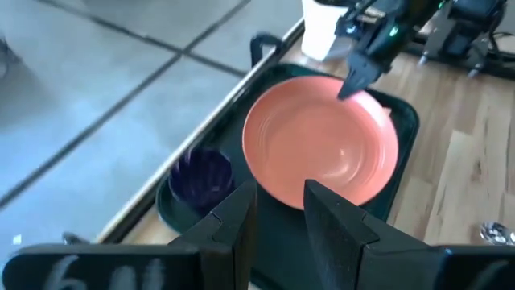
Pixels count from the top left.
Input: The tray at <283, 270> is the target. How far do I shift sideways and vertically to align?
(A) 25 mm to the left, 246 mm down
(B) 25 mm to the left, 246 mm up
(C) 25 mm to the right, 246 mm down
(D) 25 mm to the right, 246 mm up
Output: (C) 25 mm to the right, 246 mm down
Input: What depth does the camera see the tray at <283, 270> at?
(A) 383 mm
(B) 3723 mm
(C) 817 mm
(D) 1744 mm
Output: (A) 383 mm
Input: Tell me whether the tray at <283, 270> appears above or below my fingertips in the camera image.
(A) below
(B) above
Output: (A) below
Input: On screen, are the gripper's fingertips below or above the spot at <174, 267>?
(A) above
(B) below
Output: (A) above
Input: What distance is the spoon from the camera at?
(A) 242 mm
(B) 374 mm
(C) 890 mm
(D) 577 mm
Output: (B) 374 mm
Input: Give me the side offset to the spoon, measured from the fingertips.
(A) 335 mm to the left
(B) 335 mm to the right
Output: (B) 335 mm to the right
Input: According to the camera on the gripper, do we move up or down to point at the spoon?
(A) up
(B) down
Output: (B) down
